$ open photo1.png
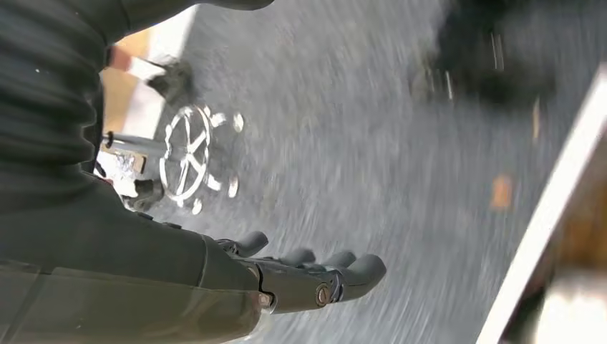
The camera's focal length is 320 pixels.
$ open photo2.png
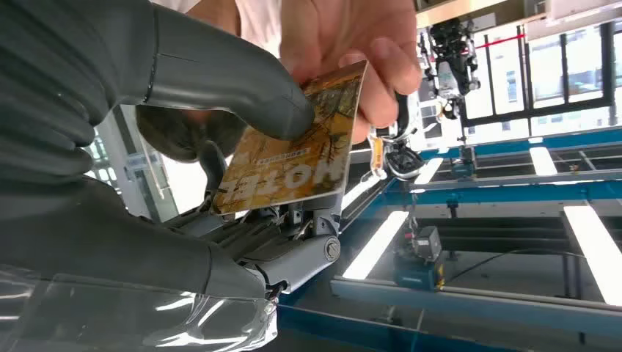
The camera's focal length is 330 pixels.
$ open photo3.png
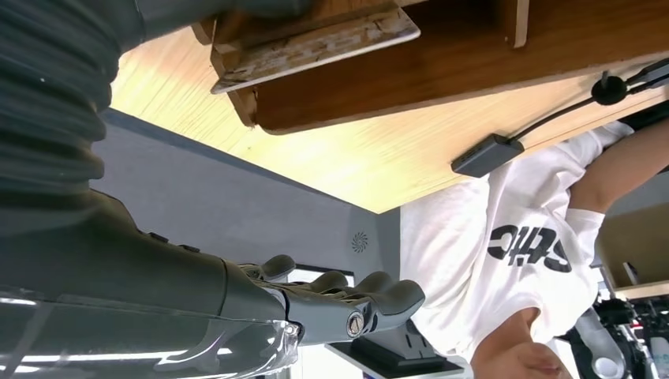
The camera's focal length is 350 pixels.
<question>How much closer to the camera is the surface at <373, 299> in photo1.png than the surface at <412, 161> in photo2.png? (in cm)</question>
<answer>118.2 centimeters</answer>
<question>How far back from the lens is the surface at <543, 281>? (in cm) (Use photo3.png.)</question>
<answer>61.4 centimeters</answer>
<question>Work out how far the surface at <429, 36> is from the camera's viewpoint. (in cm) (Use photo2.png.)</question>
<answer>246.7 centimeters</answer>
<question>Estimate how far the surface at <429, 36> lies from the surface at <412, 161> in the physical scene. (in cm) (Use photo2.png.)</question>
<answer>127.3 centimeters</answer>
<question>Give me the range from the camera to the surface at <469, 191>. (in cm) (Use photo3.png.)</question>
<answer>61.8 centimeters</answer>
